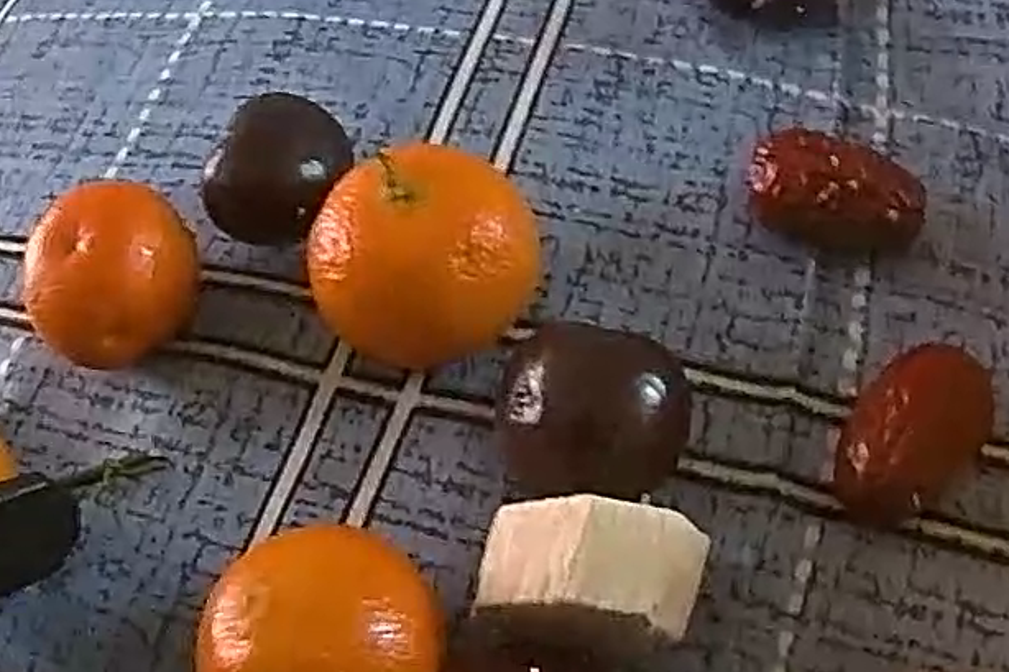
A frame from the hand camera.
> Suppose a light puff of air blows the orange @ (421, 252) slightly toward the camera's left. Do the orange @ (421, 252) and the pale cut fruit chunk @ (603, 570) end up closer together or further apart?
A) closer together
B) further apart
B
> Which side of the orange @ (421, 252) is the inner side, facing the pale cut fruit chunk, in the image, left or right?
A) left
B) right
B
